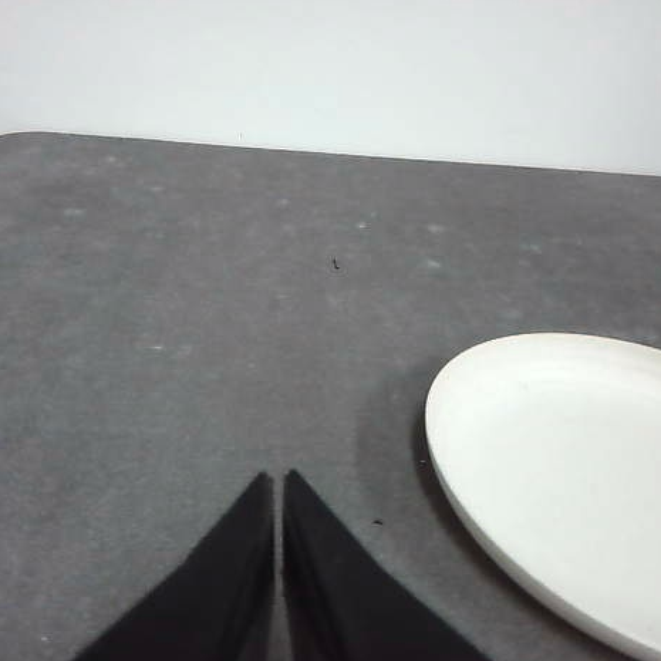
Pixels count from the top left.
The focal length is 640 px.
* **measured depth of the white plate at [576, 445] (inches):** 12.7
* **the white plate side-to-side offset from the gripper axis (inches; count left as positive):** -5.8
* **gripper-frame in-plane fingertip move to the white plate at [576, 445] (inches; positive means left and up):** [-5.8, -3.7]
